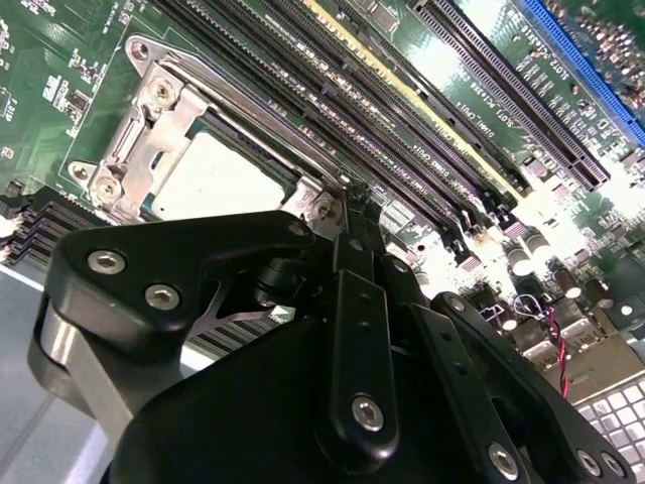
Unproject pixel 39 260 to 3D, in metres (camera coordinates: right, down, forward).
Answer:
(-0.128, 0.010, 0.179)

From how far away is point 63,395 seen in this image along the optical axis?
0.263 feet

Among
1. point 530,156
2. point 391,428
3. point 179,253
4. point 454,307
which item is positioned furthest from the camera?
point 530,156

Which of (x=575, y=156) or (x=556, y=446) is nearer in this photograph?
(x=556, y=446)

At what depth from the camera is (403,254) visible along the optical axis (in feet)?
0.541

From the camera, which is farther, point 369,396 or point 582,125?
point 582,125

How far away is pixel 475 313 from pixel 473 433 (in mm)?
57

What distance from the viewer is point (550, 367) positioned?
18.1cm

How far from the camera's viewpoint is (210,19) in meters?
0.120

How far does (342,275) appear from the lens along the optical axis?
0.325 ft

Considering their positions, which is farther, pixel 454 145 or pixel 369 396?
pixel 454 145

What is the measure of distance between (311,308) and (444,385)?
42 mm

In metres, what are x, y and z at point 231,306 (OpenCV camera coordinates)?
(-0.024, 0.018, 0.107)

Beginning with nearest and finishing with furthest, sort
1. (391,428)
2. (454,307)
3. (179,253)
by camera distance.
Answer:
(391,428), (179,253), (454,307)

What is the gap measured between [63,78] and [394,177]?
120 millimetres

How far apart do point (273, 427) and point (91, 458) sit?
135 millimetres

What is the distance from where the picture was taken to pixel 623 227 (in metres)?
0.157

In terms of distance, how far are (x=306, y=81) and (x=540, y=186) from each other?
94 mm

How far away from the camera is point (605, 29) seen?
88 mm

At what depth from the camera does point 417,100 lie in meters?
0.131

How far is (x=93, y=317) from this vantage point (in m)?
0.069

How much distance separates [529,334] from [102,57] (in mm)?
203

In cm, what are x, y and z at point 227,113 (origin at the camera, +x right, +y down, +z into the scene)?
(-3.2, -4.3, 13.6)
